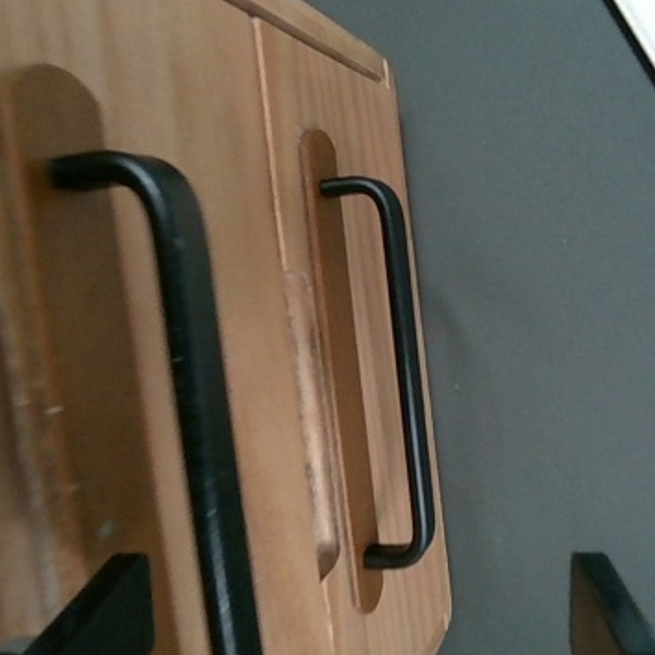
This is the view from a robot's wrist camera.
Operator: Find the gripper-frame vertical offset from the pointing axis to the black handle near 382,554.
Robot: down 0.066 metres
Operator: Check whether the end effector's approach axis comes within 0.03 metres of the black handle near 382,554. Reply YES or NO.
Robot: NO
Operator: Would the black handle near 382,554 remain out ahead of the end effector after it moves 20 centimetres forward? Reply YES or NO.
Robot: NO
